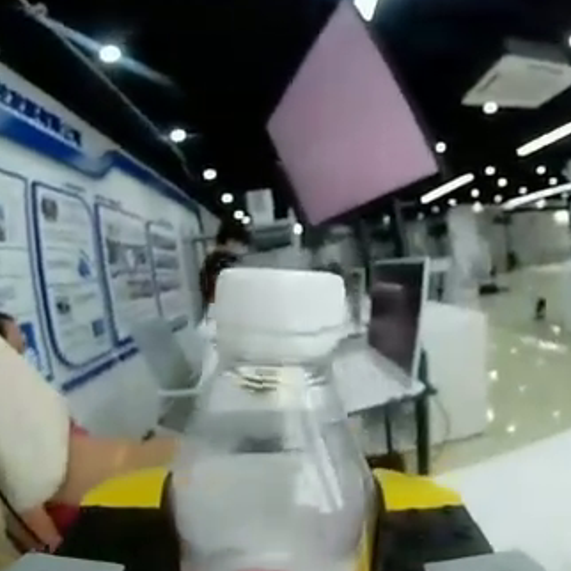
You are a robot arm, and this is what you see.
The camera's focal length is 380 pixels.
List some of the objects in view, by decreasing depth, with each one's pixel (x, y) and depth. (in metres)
1. white desk: [454, 337]; 1.875 m
2. computer monitor: [398, 289]; 0.751 m
3. computer monitor: [344, 133]; 0.670 m

